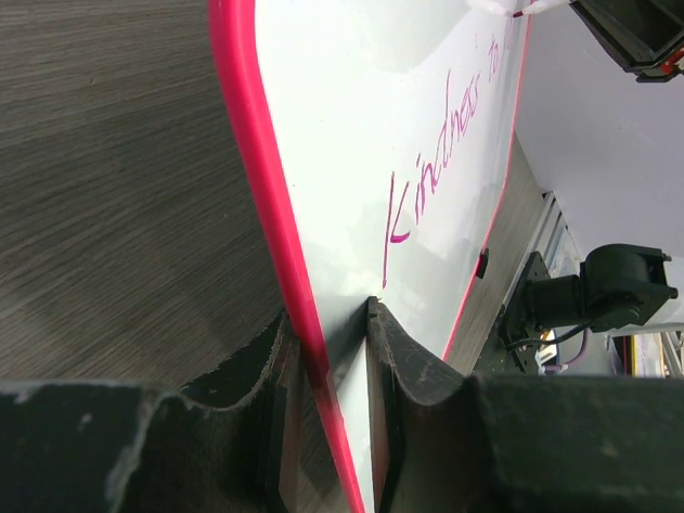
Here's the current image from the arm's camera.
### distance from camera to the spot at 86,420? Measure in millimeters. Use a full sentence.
From the viewpoint of this photo, the spot at 86,420 is 34 mm away.

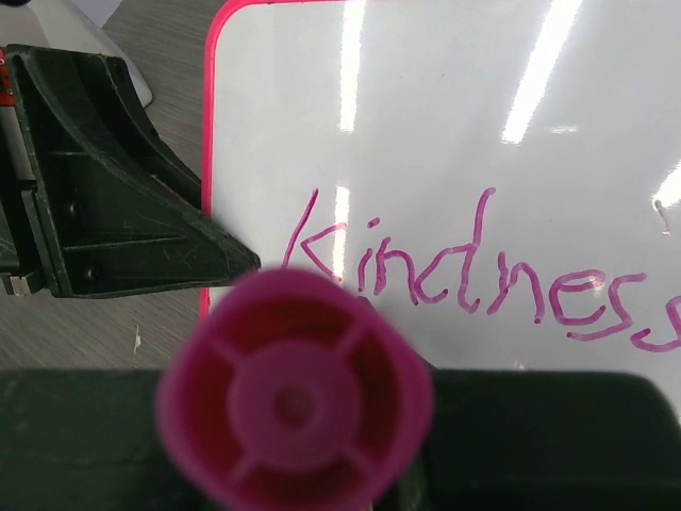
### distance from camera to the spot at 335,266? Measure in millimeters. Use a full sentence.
From the viewpoint of this photo, the spot at 335,266 is 177 mm away.

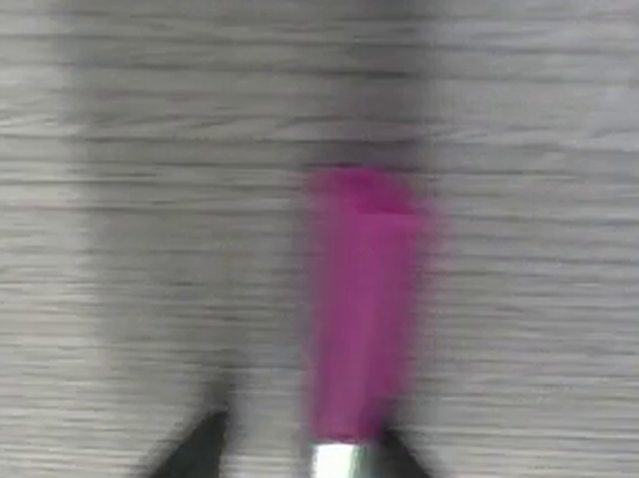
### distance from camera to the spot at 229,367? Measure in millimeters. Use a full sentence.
From the viewpoint of this photo, the spot at 229,367 is 142 mm away.

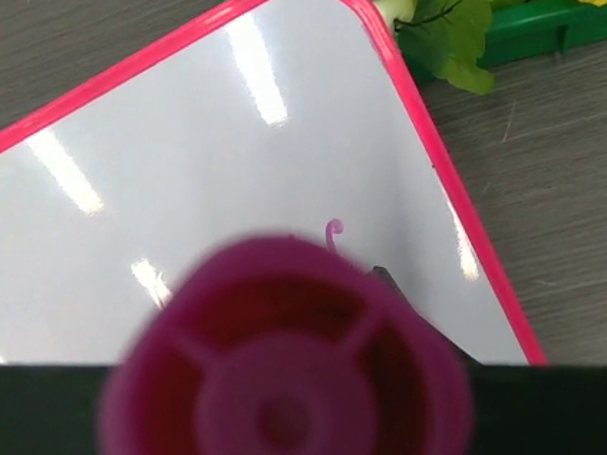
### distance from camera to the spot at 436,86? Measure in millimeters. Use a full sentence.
From the viewpoint of this photo, the spot at 436,86 is 336 mm away.

